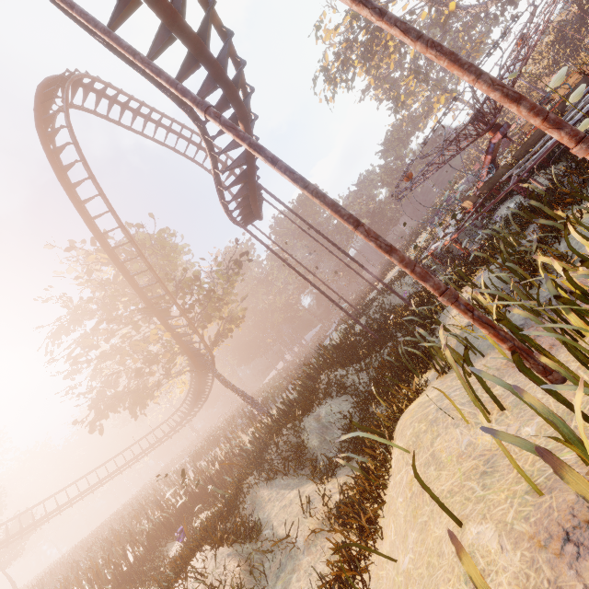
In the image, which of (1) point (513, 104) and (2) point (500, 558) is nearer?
(2) point (500, 558)

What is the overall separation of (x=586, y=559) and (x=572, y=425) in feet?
4.00

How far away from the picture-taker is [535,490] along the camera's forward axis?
84.3 inches

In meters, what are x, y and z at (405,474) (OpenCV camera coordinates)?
(1.61, 2.62, 4.29)

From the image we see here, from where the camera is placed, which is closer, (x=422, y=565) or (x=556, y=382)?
(x=422, y=565)

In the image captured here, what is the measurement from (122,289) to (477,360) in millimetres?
23518

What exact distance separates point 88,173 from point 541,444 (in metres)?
19.6

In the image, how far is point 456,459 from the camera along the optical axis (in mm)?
3451

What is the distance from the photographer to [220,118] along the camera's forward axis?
393cm

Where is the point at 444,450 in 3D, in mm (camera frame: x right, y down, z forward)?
(1919, 2002, 3779)

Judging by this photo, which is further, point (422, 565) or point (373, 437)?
point (373, 437)

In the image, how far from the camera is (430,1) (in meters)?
33.0

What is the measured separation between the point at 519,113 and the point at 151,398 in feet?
83.9

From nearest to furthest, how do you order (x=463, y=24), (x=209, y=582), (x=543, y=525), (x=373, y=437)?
1. (x=543, y=525)
2. (x=373, y=437)
3. (x=209, y=582)
4. (x=463, y=24)

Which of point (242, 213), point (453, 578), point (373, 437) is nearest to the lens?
point (453, 578)

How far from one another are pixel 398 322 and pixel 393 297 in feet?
16.9

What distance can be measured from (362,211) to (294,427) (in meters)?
65.8

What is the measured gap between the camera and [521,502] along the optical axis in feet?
7.27

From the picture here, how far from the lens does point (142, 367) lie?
19.0m

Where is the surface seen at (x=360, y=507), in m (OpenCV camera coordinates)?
(1.13, 3.66, 5.05)

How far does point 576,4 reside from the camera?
91.9 ft

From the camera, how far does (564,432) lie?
5.41ft

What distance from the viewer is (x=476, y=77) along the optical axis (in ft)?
10.9
